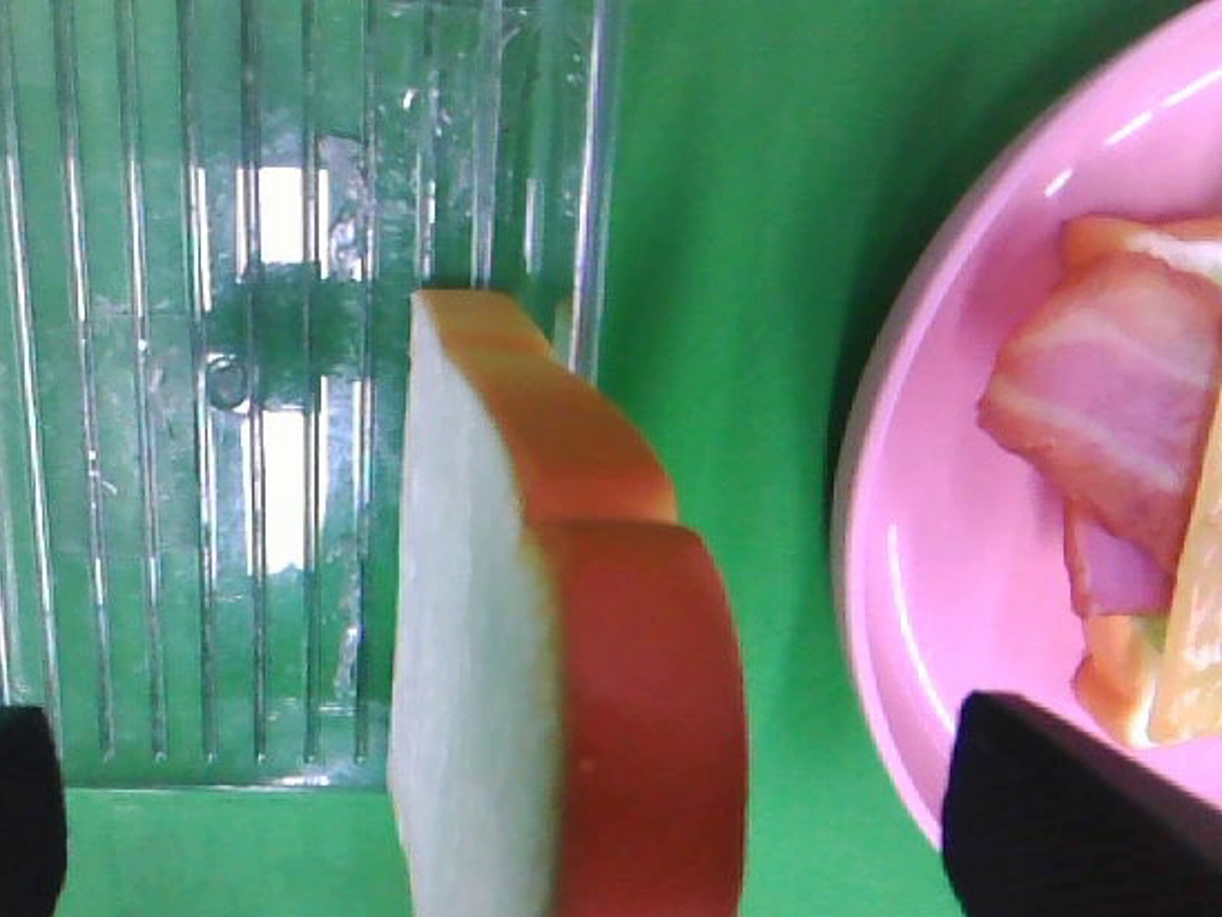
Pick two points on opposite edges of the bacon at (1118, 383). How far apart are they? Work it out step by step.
Actual size ≈ 4.3 cm
Edge pixels: (1071, 498), (1166, 267)
Apparent size = √((1166 − 1071)² + (498 − 267)²) = 250 px
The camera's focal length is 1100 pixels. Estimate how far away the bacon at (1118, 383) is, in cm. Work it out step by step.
Distance from the camera = focal length × actual size / apparent size = 1100 × 4.3 / 250 = 18.9 cm
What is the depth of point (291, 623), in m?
0.236
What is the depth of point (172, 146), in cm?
20.6
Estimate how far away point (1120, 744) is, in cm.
23.5
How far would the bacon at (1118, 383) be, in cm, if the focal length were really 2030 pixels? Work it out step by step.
Distance from the camera = focal length × actual size / apparent size = 2030 × 4.3 / 250 = 34.9 cm
